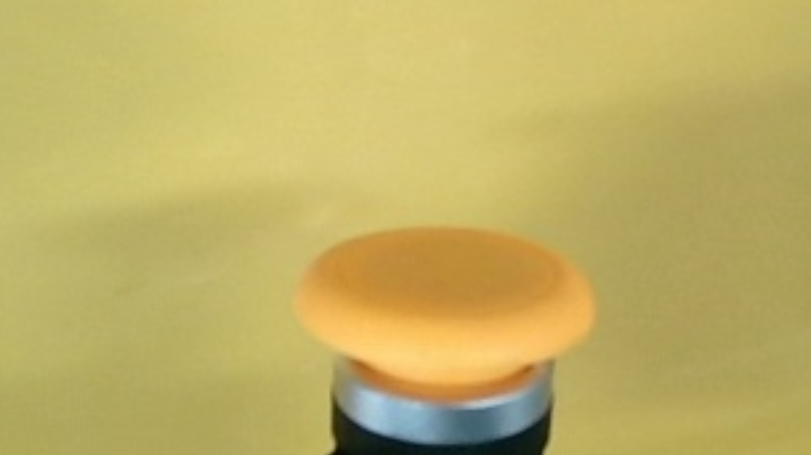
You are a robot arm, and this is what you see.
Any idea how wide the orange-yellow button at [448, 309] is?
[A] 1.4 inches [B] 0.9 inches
A
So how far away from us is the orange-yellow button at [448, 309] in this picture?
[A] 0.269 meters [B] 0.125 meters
B
